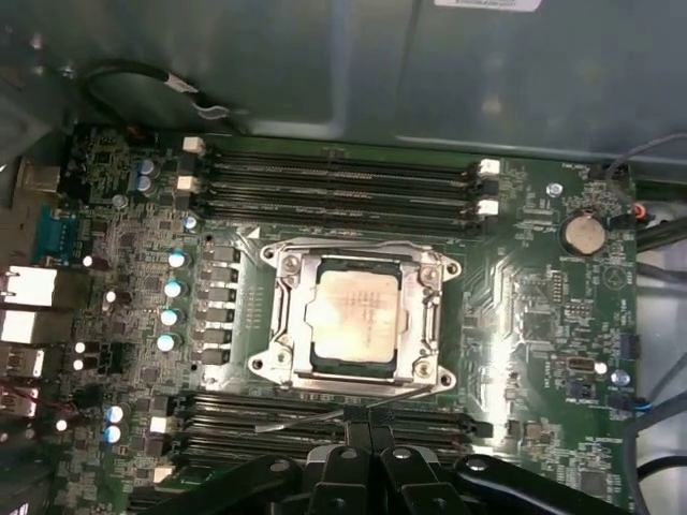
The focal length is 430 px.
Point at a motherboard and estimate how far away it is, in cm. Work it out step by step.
Position in the image: (282, 281)
Edges: (74, 321), (634, 313)
Size in the image = sqrt((634 - 74)**2 + (321 - 313)**2) = 560 px
Actual size ~ 29.2 cm
Distance = focal length * actual size / size in the image = 430 * 29.2 / 560 = 22.4 cm
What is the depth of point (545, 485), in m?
0.098
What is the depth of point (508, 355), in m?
0.216
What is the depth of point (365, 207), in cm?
22.3
